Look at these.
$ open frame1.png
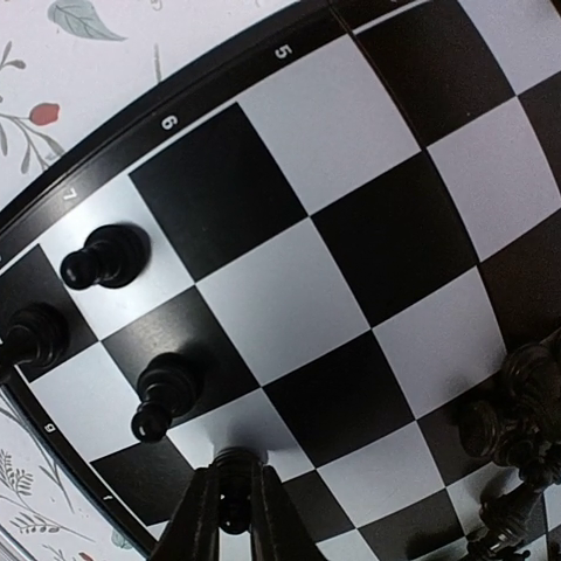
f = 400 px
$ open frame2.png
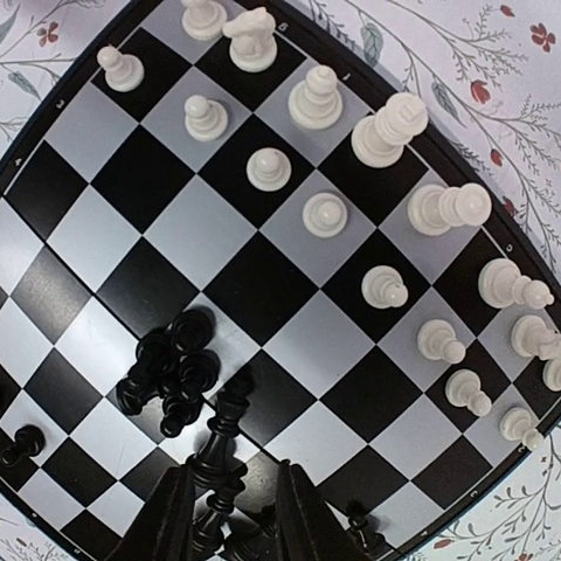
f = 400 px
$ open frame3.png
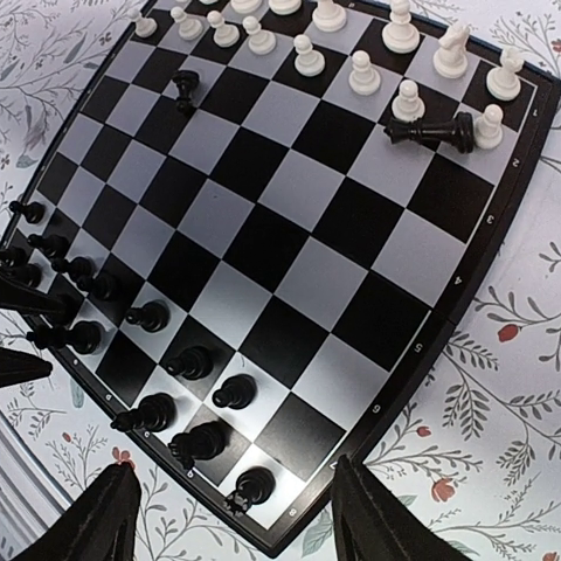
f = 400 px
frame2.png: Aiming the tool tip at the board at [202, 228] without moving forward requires 1.0 centimeters left and 4.1 centimeters up.
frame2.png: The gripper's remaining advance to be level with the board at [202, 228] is 8.0 centimeters.
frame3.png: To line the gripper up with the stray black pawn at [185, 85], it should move 2.4 centimeters left and 9.7 centimeters up.
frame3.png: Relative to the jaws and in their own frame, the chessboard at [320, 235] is 4.1 centimeters right, 3.0 centimeters up and 10.5 centimeters forward.
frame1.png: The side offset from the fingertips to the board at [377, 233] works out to 3.4 centimeters right.
